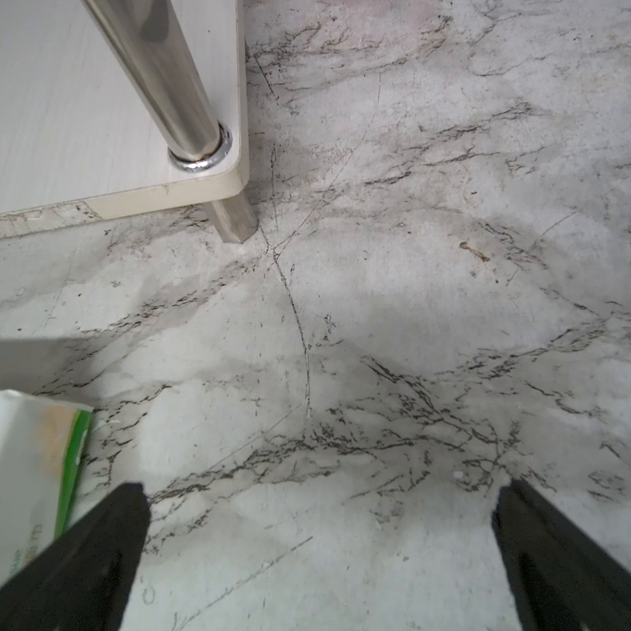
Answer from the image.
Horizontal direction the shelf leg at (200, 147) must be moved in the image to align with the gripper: right.
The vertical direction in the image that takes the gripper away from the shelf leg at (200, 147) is down.
